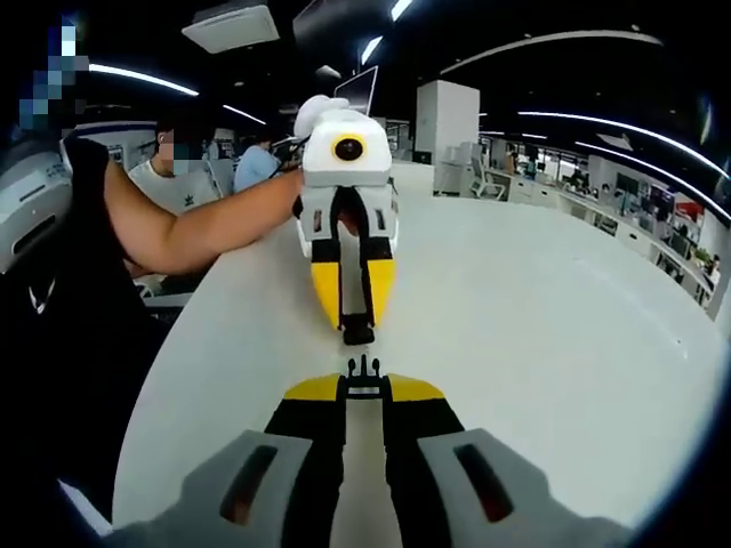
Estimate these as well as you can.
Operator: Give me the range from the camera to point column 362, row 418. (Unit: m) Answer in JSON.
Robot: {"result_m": 0.126}
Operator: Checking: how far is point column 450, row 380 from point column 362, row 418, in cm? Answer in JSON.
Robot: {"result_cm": 6.8}
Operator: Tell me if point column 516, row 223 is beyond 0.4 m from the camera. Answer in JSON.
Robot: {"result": true}
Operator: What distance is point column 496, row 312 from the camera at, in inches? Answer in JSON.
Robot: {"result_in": 8.8}
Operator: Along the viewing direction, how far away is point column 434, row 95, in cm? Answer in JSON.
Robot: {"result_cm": 367.2}
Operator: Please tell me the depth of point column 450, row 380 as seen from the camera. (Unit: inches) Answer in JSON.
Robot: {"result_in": 6.0}
